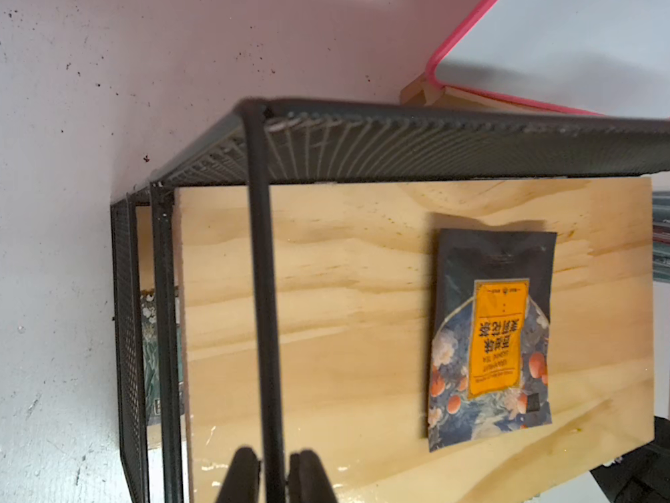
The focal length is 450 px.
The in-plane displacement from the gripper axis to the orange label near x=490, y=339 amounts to 10.3 centimetres right and 5.3 centimetres down.
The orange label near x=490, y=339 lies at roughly 21.0 centimetres from the camera.
